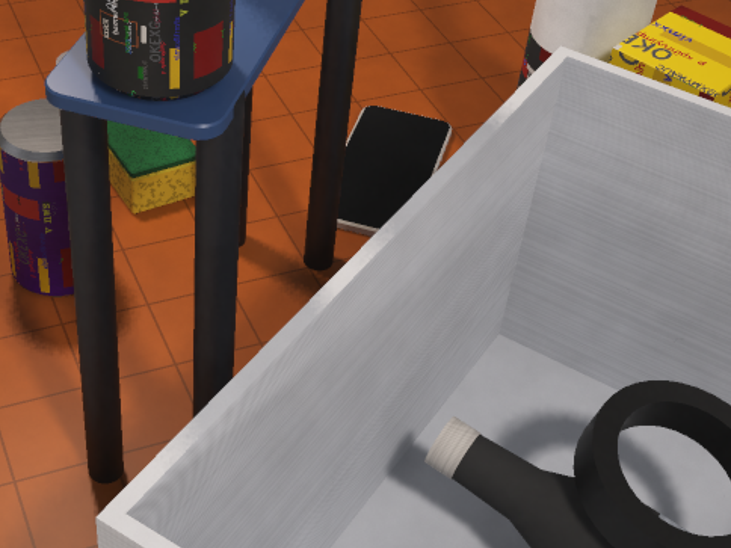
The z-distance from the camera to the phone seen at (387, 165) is 96 cm.
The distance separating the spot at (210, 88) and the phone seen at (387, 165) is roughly 44 cm.
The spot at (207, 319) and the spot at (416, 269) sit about 11 cm from each other.
